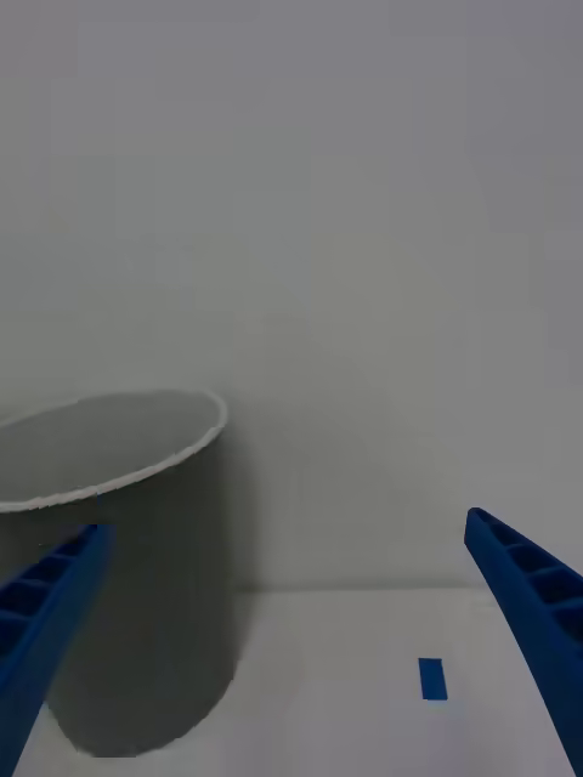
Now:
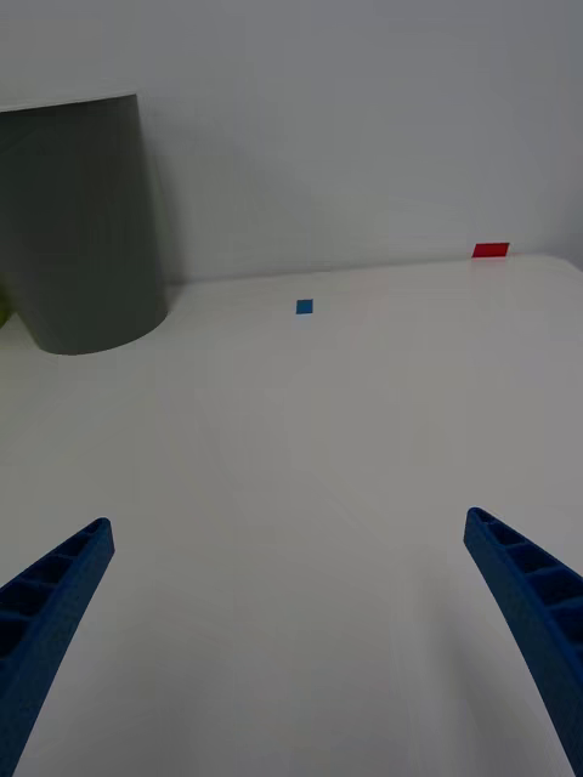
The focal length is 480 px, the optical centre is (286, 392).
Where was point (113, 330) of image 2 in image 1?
[162, 725]
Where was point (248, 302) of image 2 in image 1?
[348, 652]
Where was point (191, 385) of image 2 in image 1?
out of view
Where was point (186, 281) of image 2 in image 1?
[262, 585]
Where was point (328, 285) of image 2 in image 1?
[457, 625]
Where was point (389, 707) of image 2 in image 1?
out of view
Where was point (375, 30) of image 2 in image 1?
[525, 330]
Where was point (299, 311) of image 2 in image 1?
[426, 690]
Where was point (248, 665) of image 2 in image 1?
out of view
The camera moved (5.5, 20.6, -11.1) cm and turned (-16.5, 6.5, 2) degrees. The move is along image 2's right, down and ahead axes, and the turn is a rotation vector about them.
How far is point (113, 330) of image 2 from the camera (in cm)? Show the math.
Match in image 1: (162, 725)
Lens distortion: too large to triangulate
Depth by eye ~ 50.0 cm
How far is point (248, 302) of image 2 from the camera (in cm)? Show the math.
Match in image 1: (348, 652)
Lens distortion: small
Without the rotation = (348, 652) rotated by (16.5, -6.5, -2) degrees = (295, 491)
Parallax in y = 491 - 302 = 189 px
Pixels from centre = 491 - 392 = 99 px
Depth = (focal length * move down - pixels from centre * move ahead) / parallax = (480 * 20.6 - 99 * (-11.1)) / 189 = (9888 - (-1098.9)) / 189 = 10986.9 / 189 = 58.1 cm
